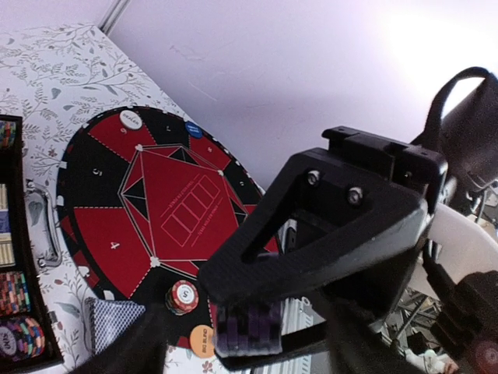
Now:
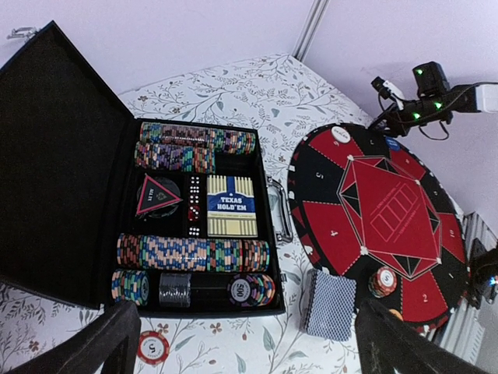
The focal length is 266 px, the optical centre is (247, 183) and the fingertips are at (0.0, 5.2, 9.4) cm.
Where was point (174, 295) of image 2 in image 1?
out of view
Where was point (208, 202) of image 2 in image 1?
out of view
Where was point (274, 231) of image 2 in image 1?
[34, 255]
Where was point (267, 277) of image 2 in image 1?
[31, 321]
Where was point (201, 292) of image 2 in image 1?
out of view
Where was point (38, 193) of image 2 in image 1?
out of view
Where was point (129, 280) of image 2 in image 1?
out of view
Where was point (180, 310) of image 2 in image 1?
out of view
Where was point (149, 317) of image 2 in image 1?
out of view
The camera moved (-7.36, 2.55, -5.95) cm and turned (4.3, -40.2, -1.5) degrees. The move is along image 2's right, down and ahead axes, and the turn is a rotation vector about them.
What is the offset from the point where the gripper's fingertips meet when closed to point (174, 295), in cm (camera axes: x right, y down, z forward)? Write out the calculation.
Same point in image 1: out of view, so can't triangulate
Estimated depth: about 25.5 cm
Right of the camera: about -7.6 cm
Down from the camera: about 11.7 cm
From the fingertips = (right, down, depth) - fingertips = (-7.6, 11.7, 25.5) - (0.0, 5.2, 9.4) = (-7.6, 6.5, 16.1) cm
Between the fingers? no
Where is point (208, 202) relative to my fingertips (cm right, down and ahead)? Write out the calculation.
Same point in image 1: out of view, so can't triangulate
Estimated depth: about 34.7 cm
Right of the camera = (x - centre x) * depth / focal length = (208 - 247) * 34.7 / 266 = -5.1 cm
Down from the camera = (y - centre y) * depth / focal length = (202 - 183) * 34.7 / 266 = 2.5 cm
From the fingertips = (right, down, depth) - fingertips = (-5.1, 2.5, 34.7) - (0.0, 5.2, 9.4) = (-5.1, -2.7, 25.3) cm
Between the fingers? no
